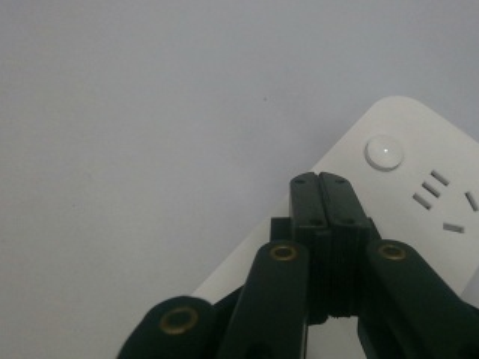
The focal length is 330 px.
(1) I'm about to grab the round button. How wide is it? Tell me briefly.
Solution: The breadth of the round button is about 1.4 cm.
(2) what is distance of the round button to the camera
Tell me briefly.
Solution: The round button sits 12.7 cm from the camera.
